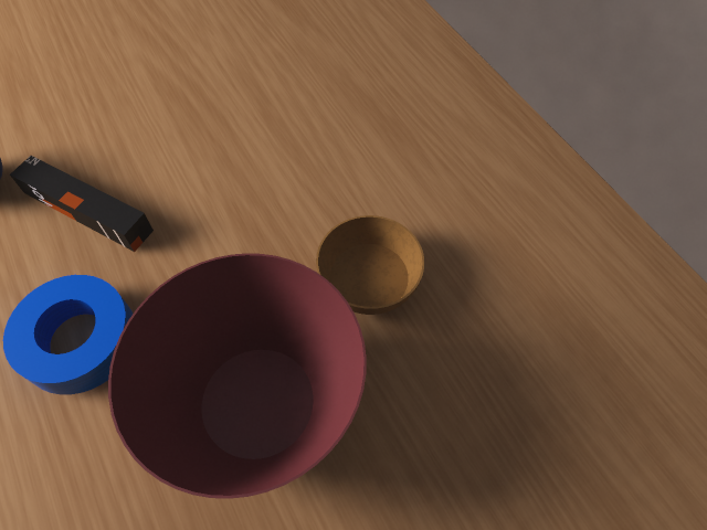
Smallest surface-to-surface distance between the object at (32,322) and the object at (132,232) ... 3.0 centimetres
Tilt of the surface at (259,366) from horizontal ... 0 deg
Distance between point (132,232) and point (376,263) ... 14.7 centimetres
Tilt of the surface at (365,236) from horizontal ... 63 deg
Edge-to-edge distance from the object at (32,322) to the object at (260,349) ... 3.5 centimetres
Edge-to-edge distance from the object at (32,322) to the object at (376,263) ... 10.6 centimetres
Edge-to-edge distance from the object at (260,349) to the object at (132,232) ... 8.0 centimetres
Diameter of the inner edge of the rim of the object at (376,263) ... 5.9 centimetres
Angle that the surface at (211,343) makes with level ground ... 63 deg
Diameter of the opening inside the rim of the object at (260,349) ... 11.0 centimetres
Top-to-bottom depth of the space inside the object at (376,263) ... 2.0 centimetres
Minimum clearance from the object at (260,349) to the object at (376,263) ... 2.3 centimetres
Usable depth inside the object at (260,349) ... 5.9 centimetres
